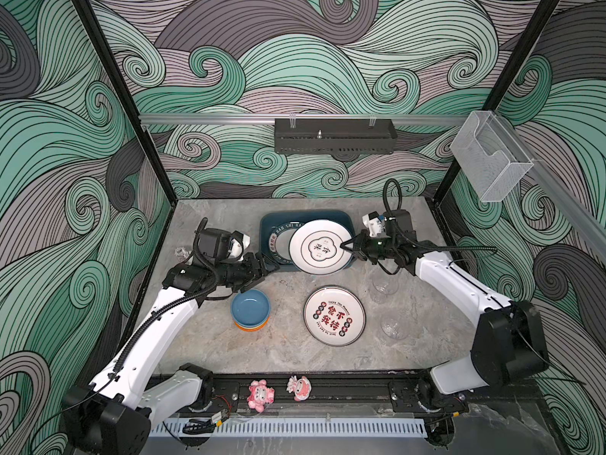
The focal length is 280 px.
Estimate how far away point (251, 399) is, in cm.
71.4
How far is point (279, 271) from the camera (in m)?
1.008
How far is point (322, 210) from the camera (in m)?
1.223
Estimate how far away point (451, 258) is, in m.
1.059
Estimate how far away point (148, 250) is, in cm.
108.5
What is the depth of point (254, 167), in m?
1.171
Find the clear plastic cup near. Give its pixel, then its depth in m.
(392, 328), 0.873 m
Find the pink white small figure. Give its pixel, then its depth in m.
(301, 388), 0.734 m
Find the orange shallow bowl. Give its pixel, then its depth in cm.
(250, 329), 81.1 cm
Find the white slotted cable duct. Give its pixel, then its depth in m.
(309, 427), 0.710 m
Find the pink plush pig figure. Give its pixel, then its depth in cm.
(260, 395), 72.0 cm
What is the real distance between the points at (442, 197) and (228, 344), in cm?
107.9
